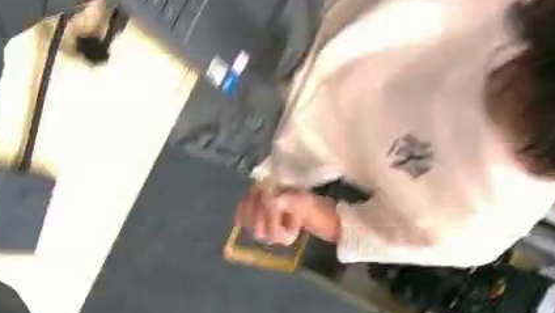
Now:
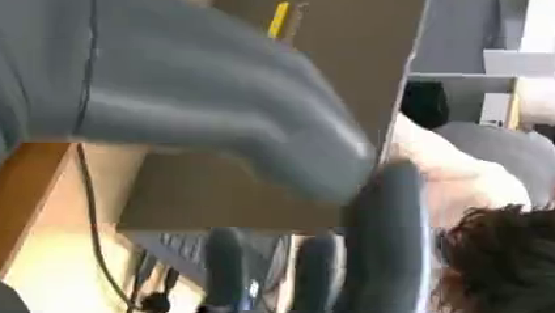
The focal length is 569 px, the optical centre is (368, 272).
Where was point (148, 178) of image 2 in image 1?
out of view
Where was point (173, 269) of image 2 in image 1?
[122, 9]
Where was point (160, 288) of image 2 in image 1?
[102, 31]
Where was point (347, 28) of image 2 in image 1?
out of view
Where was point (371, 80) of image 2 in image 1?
out of view
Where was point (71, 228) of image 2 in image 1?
out of view
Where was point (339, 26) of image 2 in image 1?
out of view
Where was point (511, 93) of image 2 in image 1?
out of view
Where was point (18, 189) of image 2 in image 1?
out of view
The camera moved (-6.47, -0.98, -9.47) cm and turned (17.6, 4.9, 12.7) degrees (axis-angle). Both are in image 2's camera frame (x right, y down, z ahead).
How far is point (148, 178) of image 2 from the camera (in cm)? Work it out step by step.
Same point in image 1: out of view, so can't triangulate
Depth by eye ≈ 48.3 cm
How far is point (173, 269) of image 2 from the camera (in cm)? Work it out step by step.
Same point in image 1: (122, 9)
Lens distortion: small
With the camera's turn undone = (122, 9) rotated by (-17.6, -4.9, -12.7) degrees = (51, 254)
Shift in x = 51 - 173 = -122 px
Pixels from centre = 51 - 368 = -317 px
Depth = (focal length · move right - pixels from centre · move ahead) / shift = (569 · (-6.47) - (-317) · (-9.47)) / (-122) = (-3681.43 - 3001.99) / (-122) = -6683.42 / (-122) = 54.8 cm
